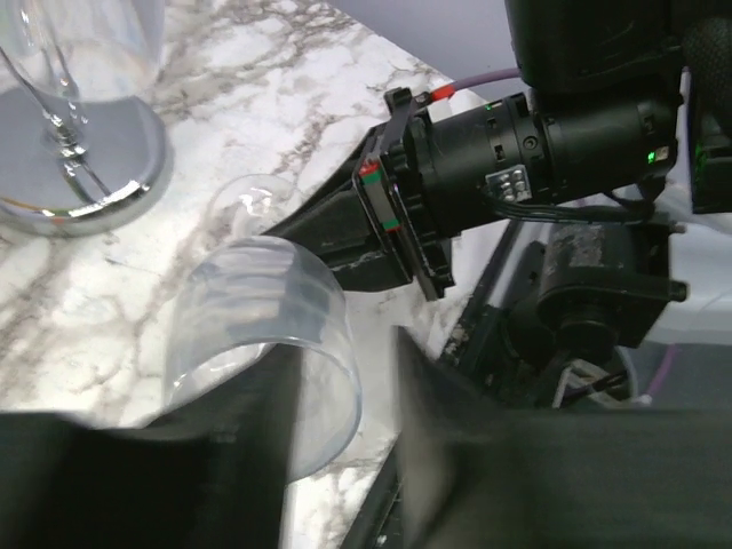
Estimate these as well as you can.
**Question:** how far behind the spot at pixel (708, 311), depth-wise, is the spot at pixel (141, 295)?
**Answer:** 3.1 inches.

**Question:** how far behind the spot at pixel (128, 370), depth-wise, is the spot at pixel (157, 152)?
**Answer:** 2.3 inches.

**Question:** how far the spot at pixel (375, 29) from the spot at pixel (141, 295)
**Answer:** 17.4 inches.

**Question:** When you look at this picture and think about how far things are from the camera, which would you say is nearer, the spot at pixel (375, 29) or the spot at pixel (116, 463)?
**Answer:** The spot at pixel (116, 463).

